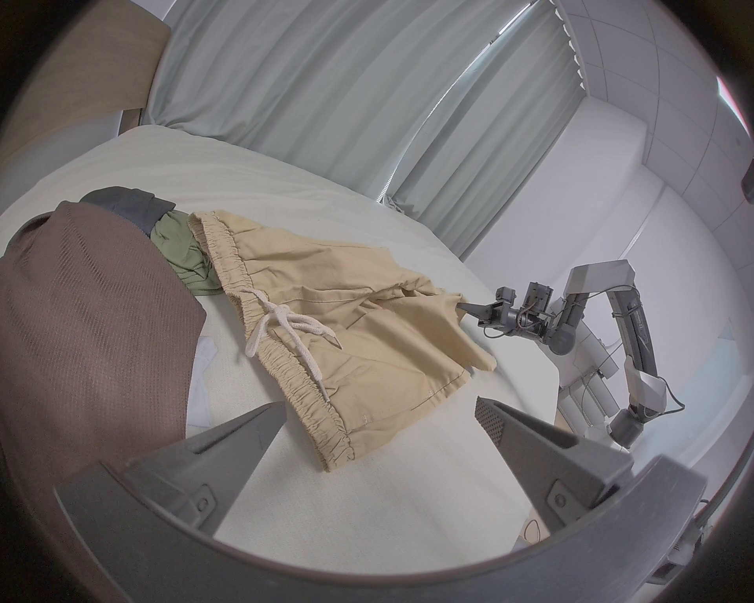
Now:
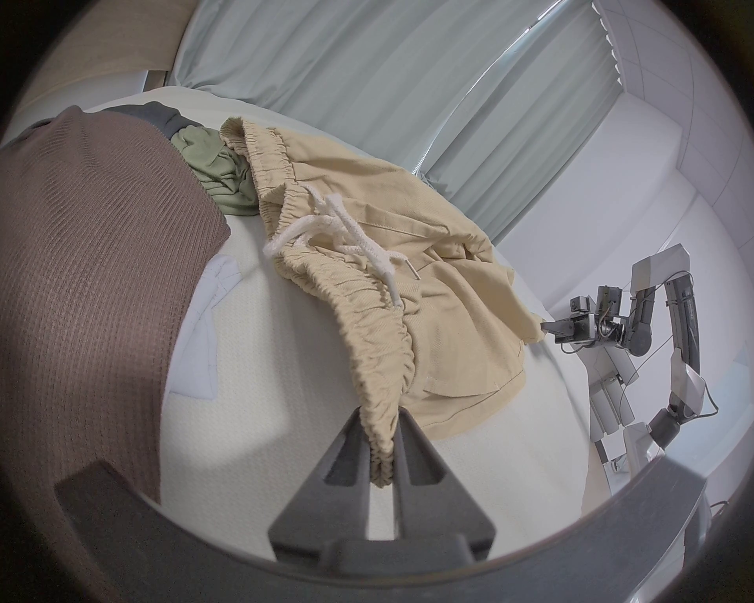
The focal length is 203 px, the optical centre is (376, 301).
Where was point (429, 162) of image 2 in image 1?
[394, 186]
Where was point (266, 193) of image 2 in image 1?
[228, 291]
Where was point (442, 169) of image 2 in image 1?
[408, 190]
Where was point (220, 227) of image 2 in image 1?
[199, 316]
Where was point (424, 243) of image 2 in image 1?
[356, 301]
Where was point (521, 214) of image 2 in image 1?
[489, 226]
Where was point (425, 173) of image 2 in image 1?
[392, 196]
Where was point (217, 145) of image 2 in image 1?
[187, 237]
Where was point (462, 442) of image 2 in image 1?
[374, 453]
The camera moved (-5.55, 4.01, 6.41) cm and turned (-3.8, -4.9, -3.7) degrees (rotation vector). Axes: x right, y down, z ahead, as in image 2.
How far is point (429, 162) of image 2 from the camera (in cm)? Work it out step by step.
Match in image 1: (394, 186)
Lens distortion: too large to triangulate
Estimated depth: about 115.0 cm
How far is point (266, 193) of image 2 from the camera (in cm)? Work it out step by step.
Match in image 1: (228, 291)
Lens distortion: too large to triangulate
Estimated depth: about 11.7 cm
